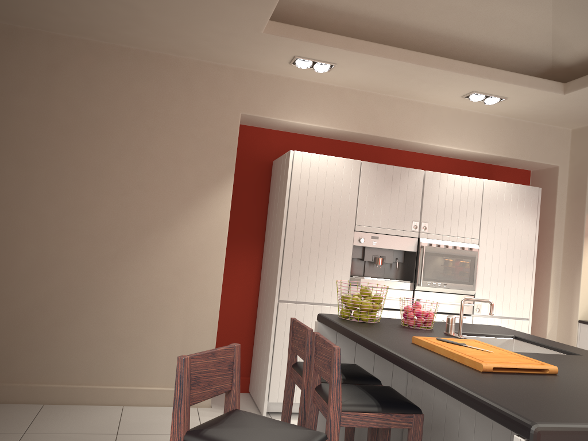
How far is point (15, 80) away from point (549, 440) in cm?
435

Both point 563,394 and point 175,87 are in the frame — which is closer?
point 563,394

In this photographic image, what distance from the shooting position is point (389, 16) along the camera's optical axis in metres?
4.00

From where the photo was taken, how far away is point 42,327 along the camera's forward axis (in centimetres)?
411

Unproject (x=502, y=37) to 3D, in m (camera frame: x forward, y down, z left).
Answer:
(4.18, -1.48, -1.71)

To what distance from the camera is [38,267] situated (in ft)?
13.5

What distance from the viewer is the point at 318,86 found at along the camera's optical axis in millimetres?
4757

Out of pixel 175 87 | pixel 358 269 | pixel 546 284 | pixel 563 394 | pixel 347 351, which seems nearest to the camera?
pixel 563 394

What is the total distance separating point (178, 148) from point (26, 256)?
1499mm

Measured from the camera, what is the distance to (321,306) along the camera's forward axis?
4.39 m

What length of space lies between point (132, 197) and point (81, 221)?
1.49 feet

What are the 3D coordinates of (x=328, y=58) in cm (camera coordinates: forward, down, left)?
(416, -130, -28)

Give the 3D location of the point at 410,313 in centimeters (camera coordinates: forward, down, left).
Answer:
(315, 60, -72)

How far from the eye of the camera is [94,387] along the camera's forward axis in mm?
4167

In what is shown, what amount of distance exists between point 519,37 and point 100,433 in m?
4.45

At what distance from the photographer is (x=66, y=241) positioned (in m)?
4.17

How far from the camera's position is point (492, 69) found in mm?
4263

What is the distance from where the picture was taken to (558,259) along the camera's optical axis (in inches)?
212

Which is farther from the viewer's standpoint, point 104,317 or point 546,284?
point 546,284

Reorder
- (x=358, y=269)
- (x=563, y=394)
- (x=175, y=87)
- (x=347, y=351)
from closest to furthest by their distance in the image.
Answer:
1. (x=563, y=394)
2. (x=347, y=351)
3. (x=175, y=87)
4. (x=358, y=269)

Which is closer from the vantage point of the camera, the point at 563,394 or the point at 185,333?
the point at 563,394

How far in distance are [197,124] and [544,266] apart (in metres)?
3.90

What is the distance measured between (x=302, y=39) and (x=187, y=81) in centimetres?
117
